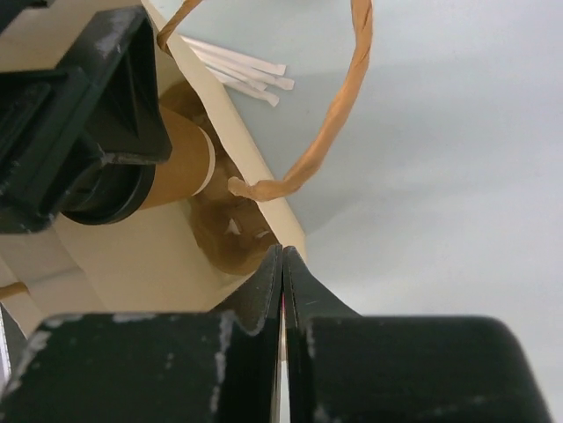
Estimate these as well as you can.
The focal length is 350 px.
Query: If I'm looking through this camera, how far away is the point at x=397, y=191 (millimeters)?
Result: 408 millimeters.
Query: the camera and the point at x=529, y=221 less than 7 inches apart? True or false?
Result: False.
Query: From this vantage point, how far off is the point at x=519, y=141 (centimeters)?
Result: 39.5 centimeters.
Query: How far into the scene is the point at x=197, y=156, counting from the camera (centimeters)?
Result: 25.8 centimeters.
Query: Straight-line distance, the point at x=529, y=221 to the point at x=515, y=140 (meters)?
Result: 0.096 meters.
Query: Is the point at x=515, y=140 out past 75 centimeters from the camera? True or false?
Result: False.
